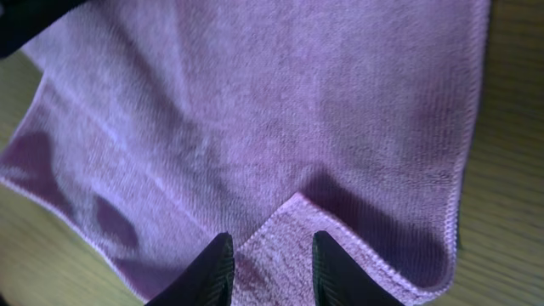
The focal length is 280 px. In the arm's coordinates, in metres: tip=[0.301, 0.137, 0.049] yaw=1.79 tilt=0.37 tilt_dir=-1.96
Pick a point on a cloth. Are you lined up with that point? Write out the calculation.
Cloth: pixel (261, 120)
Where the gripper would land: (303, 191)
Offset right in the picture ≈ -0.024 m
Offset up in the picture ≈ 0.038 m
Picture right, in the arm's axes = (cos(yaw), sin(yaw)) = (cos(1.79), sin(1.79)) = (-0.217, 0.976)
Picture up, in the arm's axes = (-sin(yaw), cos(yaw)) = (-0.976, -0.217)
Move = offset right × picture right + offset up × picture up = -0.024 × (-0.217, 0.976) + 0.038 × (-0.976, -0.217) = (-0.032, -0.032) m
Target = tip + move = (0.301, 0.137) + (-0.032, -0.032) = (0.269, 0.105) m
Distance to move = √((-0.032)² + (-0.032)²) = 0.045 m
Lined up (within 0.02 m)? 0.045 ≥ 0.02, so no
